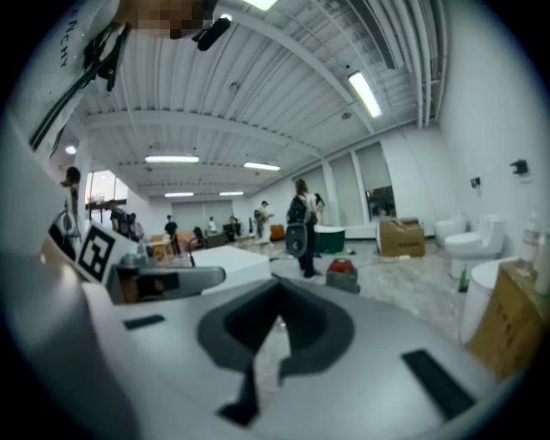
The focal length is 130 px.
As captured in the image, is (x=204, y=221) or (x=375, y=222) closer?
(x=375, y=222)

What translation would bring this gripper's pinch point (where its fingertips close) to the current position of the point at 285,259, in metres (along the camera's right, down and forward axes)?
(0.190, 0.980, 2.892)

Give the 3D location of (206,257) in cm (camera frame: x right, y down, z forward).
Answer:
(-100.2, 58.3, 163.8)

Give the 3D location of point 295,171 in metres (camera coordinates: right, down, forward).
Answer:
(0.687, -1.788, 5.021)

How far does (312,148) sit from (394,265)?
139.57 inches

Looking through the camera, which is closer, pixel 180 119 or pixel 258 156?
pixel 180 119

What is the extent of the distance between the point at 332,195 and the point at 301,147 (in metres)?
1.753

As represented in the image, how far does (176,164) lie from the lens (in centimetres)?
305.4

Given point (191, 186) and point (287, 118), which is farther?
point (191, 186)

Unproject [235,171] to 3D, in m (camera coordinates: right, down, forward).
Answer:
(-1.466, -1.517, 4.164)

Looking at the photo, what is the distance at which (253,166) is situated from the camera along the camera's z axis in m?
3.634

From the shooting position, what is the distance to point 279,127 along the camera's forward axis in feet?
8.390

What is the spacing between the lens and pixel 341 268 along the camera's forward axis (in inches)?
42.77

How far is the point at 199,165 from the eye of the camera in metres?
3.464

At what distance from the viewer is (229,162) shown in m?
3.820

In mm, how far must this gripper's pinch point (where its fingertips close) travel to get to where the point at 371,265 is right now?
2361

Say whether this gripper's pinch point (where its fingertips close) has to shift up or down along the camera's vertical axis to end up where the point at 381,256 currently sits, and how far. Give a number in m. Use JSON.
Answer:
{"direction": "down", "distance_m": 0.685}

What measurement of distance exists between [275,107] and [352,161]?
103.99 inches

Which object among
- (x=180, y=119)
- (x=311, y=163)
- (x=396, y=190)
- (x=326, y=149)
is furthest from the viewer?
(x=311, y=163)

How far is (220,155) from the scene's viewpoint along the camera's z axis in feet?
10.875

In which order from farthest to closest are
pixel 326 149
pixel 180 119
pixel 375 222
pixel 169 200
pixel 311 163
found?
pixel 169 200
pixel 311 163
pixel 326 149
pixel 375 222
pixel 180 119

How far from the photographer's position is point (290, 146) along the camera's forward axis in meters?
3.067

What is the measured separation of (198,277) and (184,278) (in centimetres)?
1.7

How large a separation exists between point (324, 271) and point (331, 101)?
301.9 cm

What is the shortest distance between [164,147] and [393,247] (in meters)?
5.104

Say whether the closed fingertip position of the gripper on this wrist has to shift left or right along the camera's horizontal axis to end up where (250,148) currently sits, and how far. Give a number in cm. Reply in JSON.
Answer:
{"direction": "left", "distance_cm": 73.3}

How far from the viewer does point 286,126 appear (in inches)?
100.10
